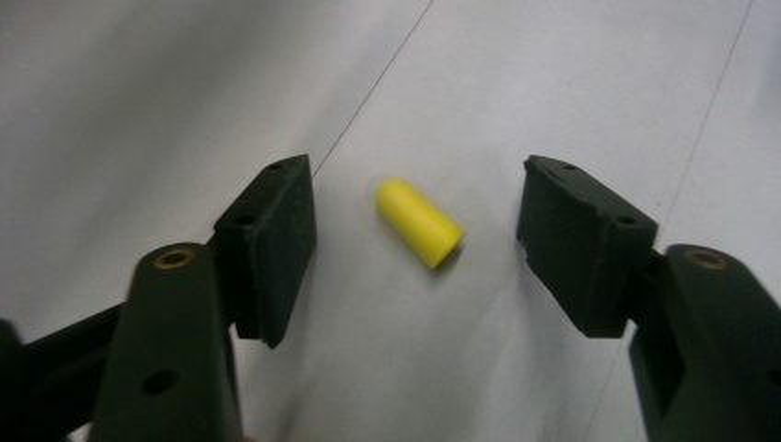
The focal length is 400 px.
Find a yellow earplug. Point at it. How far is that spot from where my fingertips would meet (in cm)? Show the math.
Where the fingertips would meet: pixel (408, 203), depth ≈ 10.8 cm
Yellow earplug: pixel (431, 234), depth ≈ 9.6 cm
Forward = object depth - fingertip depth = 9.6 - 10.8 = -1.2 cm
Right of the fingertips ≈ 0.5 cm
Down from the fingertips ≈ 0.8 cm
Total distance = √(forward² + right² + down²) = √((-1.2)² + 0.5² + 0.8²) = 1.5 cm
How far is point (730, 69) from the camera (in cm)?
12.8
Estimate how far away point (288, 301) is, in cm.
7.7
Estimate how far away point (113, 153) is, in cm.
10.8
